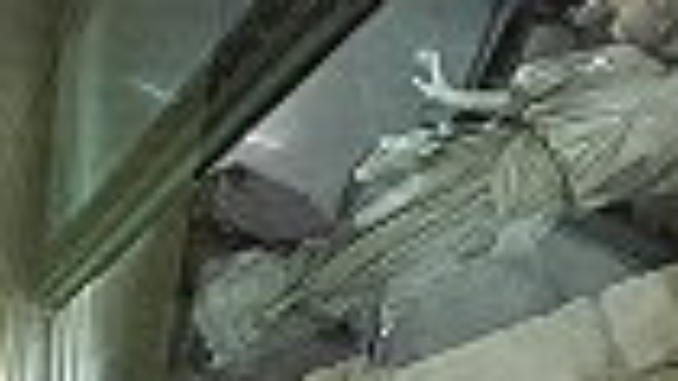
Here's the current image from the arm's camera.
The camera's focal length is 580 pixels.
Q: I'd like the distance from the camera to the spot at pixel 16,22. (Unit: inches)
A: Its depth is about 57.9 in.
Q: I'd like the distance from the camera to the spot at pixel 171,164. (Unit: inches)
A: Its depth is about 36.1 in.
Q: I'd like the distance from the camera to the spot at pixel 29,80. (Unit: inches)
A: Its depth is about 56.6 in.
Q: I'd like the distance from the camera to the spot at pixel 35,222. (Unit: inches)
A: Its depth is about 50.6 in.
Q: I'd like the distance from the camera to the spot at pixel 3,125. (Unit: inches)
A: Its depth is about 53.7 in.
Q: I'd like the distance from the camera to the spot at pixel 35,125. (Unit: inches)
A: Its depth is about 55.0 in.
